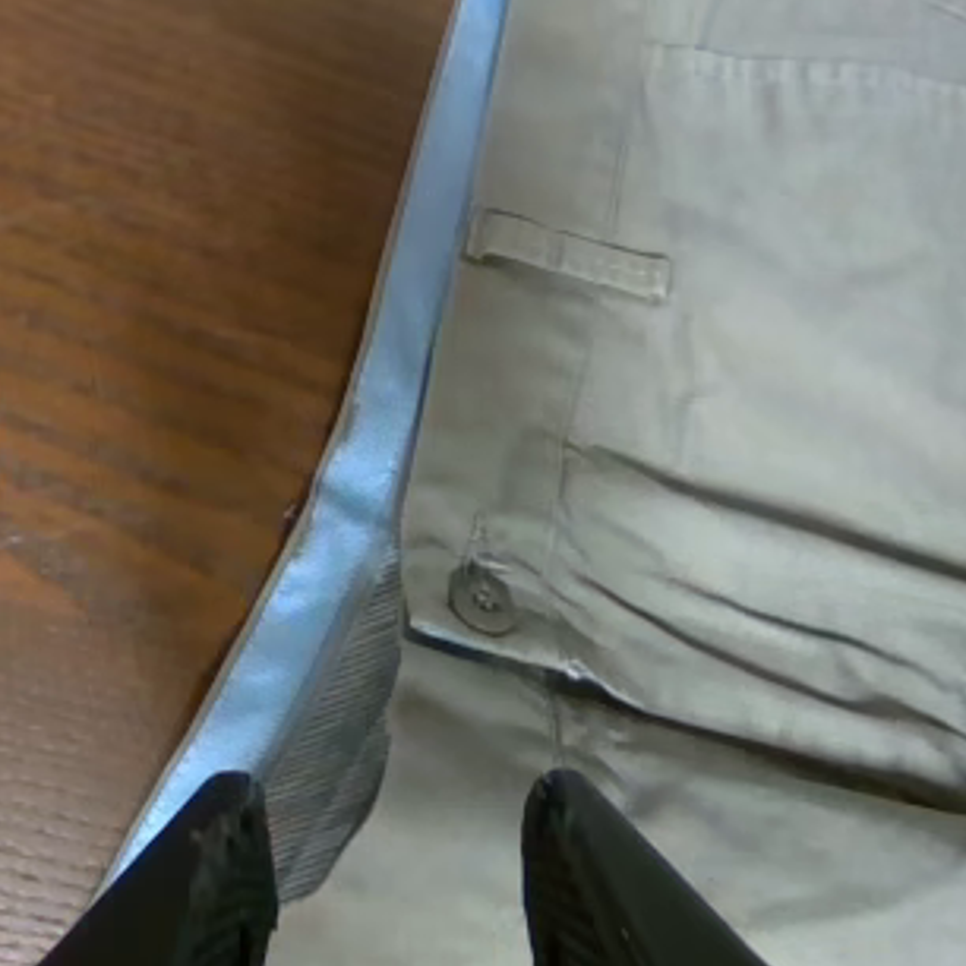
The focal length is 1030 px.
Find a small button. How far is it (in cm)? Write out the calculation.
Position in the image: (478, 598)
Endpoints: (455, 573), (511, 629)
Apparent span = sqrt((511 - 455)^2 + (629 - 573)^2) = 79 px
Actual span: about 1.8 cm
Distance = focal length * actual span / apparent span = 1030 * 1.8 / 79 = 23.5 cm
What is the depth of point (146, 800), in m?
0.211
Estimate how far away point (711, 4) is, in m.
0.275
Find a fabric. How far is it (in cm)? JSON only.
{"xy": [907, 462], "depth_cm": 26.4}
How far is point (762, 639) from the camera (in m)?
0.245
